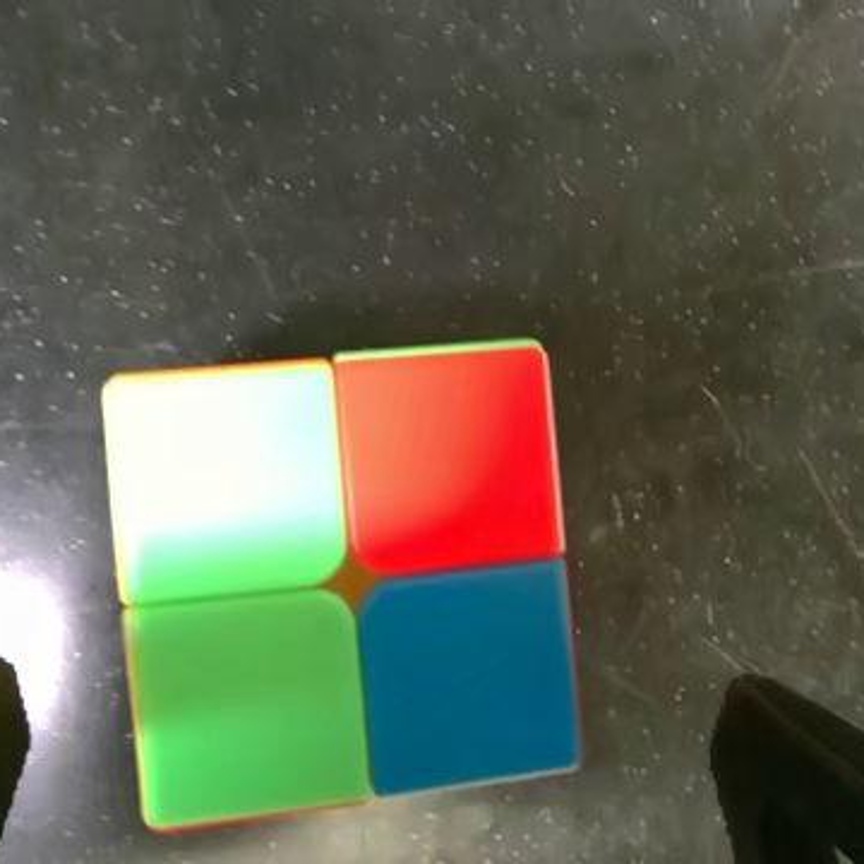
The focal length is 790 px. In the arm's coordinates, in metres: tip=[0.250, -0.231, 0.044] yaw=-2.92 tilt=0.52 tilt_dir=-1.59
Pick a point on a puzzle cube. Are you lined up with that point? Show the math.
Puzzle cube: at (339, 584)
Where the gripper would land: (372, 680)
Error right in the image ≈ -0.006 m
Error up in the image ≈ 0.014 m
Image right, in the arm's axes = (cos(yaw), sin(yaw)) = (cos(-2.92), sin(-2.92)) = (-0.976, -0.220)
Image up, in the arm's axes = (-sin(yaw), cos(yaw)) = (0.220, -0.976)
Move = error right · image right + error up · image up = -0.006 · (-0.976, -0.220) + 0.014 · (0.220, -0.976) = (0.009, -0.012) m
Target = tip + move = (0.250, -0.231) + (0.009, -0.012) = (0.259, -0.243) m
Distance to move = √(0.009² + (-0.012)²) = 0.015 m
Lined up (within 0.02 m)? 0.015 < 0.02, so yes
